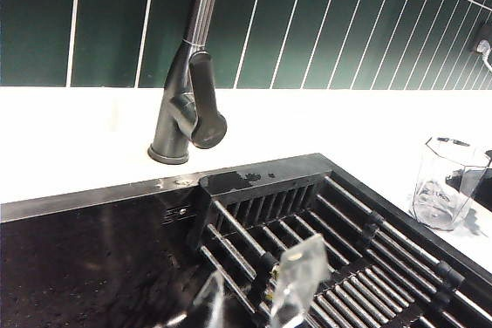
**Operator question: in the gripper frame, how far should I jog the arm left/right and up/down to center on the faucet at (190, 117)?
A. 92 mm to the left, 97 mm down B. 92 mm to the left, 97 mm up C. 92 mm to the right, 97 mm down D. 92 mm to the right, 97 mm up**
A. 92 mm to the left, 97 mm down

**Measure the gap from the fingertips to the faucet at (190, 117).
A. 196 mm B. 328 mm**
B. 328 mm

